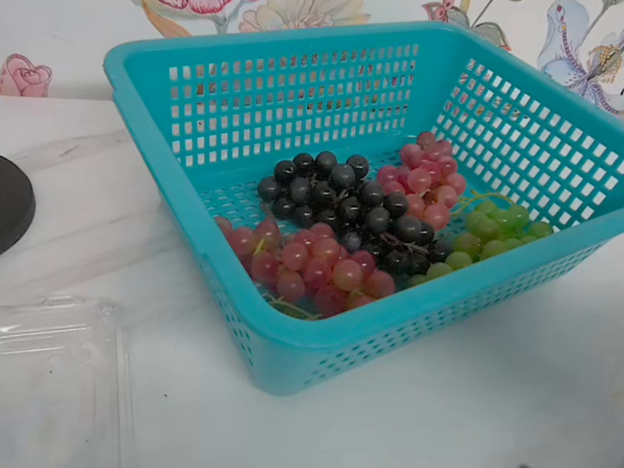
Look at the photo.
### How far is the spot at pixel x=545, y=400 away from the spot at pixel x=68, y=69 in centimeters?
46.2 cm

### How far is the spot at pixel x=248, y=365 away from the spot at pixel x=410, y=11 in centimeters?
38.0 cm

### How far is the spot at pixel x=435, y=109 away from the spot at pixel x=478, y=13 in centimeters?
11.2 cm

### what is distance of the spot at pixel x=248, y=365 to the camera
(Unit: centimeters)
29.5 cm

### distance camera the spot at pixel x=478, y=13
(Unit: centimeters)
53.9 cm

### The spot at pixel x=435, y=109 — depth in centimeters?
51.5 cm

